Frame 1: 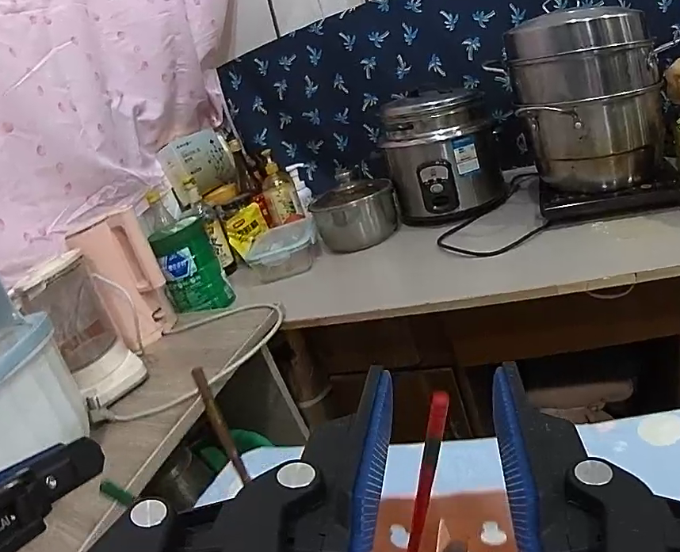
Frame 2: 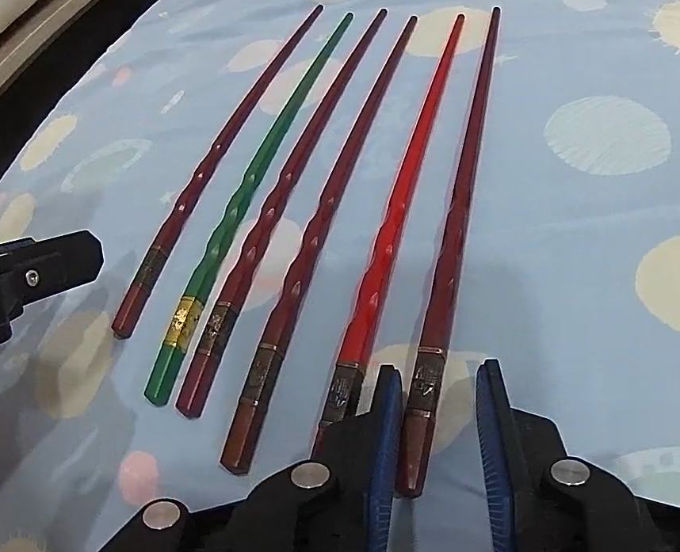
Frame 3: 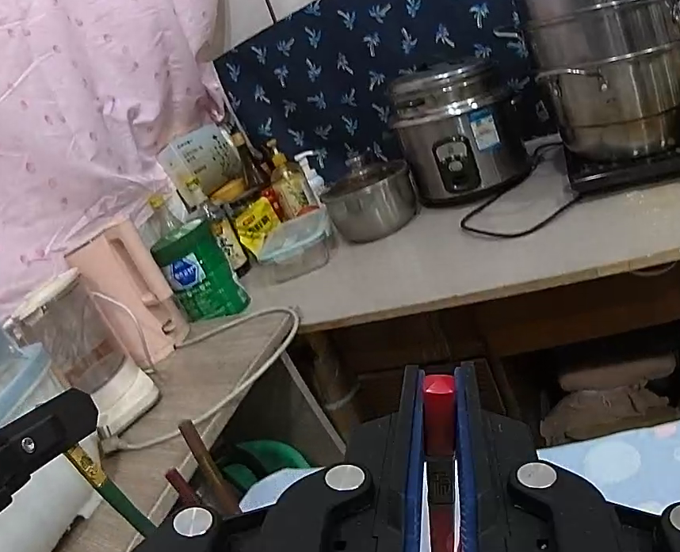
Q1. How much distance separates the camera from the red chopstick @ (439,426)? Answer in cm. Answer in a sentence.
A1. I'd estimate 10.8 cm.

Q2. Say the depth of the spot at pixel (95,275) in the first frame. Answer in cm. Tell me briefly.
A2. 75.8 cm.

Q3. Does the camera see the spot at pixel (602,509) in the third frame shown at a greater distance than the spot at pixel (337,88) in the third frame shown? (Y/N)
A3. N.

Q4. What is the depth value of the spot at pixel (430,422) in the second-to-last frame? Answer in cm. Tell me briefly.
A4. About 12.3 cm from the camera.

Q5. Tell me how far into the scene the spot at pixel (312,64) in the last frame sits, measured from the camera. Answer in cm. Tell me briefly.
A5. Looks like 116.8 cm.

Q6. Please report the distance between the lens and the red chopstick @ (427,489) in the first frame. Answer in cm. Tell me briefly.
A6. Around 24.7 cm.

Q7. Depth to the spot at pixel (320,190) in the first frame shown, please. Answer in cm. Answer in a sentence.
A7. It's 140.0 cm away.

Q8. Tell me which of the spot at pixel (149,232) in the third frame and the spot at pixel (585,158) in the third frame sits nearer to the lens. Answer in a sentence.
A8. That would be the spot at pixel (585,158) in the third frame.

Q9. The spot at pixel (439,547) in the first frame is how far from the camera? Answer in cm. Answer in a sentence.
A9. I'd estimate 25.6 cm.

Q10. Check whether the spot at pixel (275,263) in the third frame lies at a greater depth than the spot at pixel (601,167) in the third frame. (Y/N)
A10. Y.

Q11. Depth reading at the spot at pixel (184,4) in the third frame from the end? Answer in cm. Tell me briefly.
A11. 112.3 cm, roughly.

